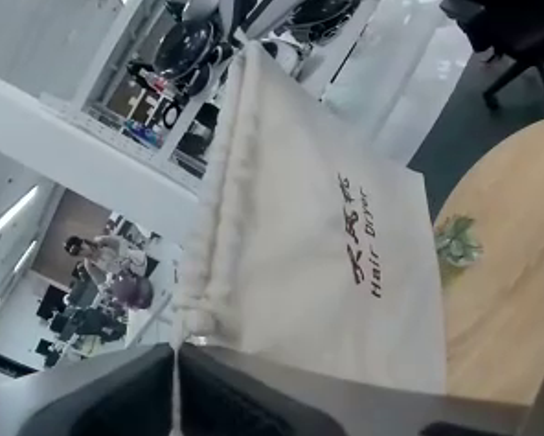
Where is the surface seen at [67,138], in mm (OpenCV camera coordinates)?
(-749, -306, 824)

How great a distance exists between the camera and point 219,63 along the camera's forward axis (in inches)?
39.63

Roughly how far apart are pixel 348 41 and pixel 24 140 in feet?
4.794

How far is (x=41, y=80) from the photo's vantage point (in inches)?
80.76

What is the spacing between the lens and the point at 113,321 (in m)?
3.686

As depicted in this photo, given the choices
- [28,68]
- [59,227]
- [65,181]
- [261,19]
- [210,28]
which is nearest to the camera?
[261,19]

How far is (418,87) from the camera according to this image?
6.209 ft

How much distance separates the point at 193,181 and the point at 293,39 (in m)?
1.016

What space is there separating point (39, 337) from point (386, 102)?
6825 mm

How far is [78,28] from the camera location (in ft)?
7.042

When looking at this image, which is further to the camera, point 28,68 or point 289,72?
point 28,68

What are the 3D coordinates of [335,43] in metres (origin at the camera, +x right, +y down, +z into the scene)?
(0.341, -0.804, 1.234)

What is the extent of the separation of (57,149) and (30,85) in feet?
7.169

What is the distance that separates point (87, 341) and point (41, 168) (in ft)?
19.512

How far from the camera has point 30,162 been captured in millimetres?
786

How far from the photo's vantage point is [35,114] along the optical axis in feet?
2.417

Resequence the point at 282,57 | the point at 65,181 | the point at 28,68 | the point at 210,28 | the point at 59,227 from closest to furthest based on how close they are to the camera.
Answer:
the point at 65,181, the point at 210,28, the point at 282,57, the point at 28,68, the point at 59,227

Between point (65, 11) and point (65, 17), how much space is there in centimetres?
7.3

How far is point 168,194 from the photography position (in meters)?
1.090

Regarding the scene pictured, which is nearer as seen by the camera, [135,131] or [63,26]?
[135,131]

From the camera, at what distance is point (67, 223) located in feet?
16.769

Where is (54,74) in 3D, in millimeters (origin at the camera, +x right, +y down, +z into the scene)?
(-2352, -1691, 2262)

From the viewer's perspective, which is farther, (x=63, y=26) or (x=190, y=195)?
(x=63, y=26)
